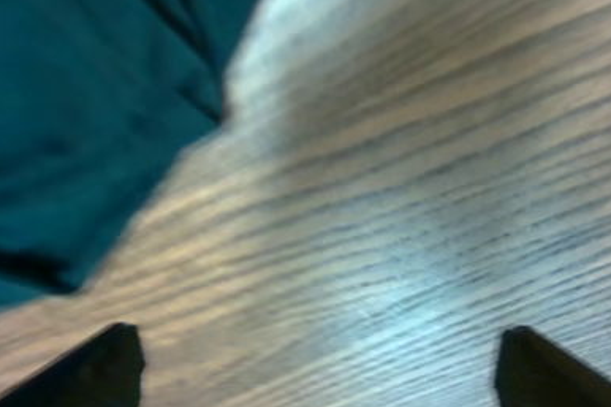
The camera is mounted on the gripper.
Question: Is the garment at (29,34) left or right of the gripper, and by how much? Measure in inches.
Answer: Something like 3.8in left.

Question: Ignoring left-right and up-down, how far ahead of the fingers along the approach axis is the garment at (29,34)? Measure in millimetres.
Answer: The garment at (29,34): 101mm.

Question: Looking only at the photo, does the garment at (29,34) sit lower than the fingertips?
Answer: No.

